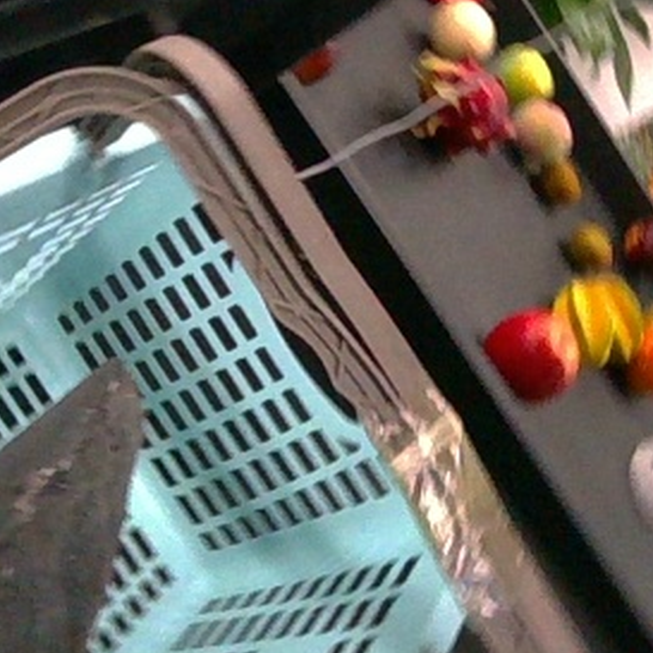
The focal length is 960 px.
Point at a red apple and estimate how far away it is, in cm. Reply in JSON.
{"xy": [534, 348], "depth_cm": 98.0}
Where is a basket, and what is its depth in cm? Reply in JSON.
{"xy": [316, 536], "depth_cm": 55.4}
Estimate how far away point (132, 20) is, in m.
0.693
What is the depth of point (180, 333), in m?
0.547
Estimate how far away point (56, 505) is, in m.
0.078
